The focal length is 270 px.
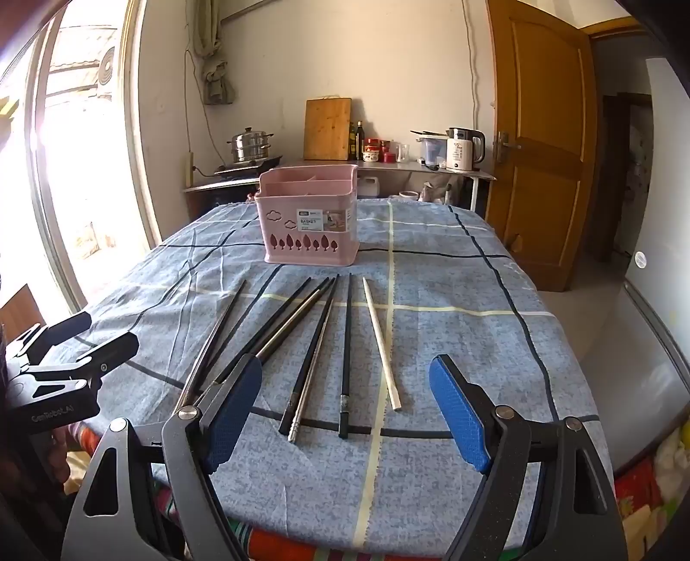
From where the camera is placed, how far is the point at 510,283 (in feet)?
1.087

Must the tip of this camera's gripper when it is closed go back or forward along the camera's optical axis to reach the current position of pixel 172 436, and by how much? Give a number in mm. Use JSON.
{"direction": "back", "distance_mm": 72}

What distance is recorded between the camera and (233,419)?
0.076 meters

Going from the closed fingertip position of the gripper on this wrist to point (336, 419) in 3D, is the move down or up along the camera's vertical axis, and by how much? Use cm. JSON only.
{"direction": "down", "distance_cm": 6.5}

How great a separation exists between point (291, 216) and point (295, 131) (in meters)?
1.589

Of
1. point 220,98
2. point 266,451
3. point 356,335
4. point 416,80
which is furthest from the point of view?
point 220,98

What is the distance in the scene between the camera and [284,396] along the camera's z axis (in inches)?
8.31

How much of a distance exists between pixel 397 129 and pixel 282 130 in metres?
0.793

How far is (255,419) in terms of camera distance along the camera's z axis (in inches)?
7.50

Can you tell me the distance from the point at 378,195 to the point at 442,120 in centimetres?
68.8

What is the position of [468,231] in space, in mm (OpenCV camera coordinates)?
(264, -122, 508)

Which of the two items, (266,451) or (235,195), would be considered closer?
(266,451)

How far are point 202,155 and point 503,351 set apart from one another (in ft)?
6.442

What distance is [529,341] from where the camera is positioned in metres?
0.238

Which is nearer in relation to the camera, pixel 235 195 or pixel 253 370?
pixel 253 370

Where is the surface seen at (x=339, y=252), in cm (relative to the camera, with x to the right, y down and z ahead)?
(-0.6, -5.6, 39.3)

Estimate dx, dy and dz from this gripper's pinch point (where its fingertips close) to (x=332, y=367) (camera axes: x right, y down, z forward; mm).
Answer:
(-11, 35, 108)

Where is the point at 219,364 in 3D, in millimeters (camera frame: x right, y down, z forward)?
(-125, 75, 241)

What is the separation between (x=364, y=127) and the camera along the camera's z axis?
4.956 ft

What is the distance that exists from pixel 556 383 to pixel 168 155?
1.866 metres

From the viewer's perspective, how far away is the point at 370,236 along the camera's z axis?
484mm

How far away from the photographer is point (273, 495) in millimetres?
135

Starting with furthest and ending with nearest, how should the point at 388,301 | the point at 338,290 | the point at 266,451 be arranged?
the point at 338,290, the point at 388,301, the point at 266,451

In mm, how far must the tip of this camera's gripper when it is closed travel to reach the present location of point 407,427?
98

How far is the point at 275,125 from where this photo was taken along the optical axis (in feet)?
5.168

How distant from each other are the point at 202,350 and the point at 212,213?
58.3 centimetres

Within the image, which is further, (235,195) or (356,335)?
(235,195)
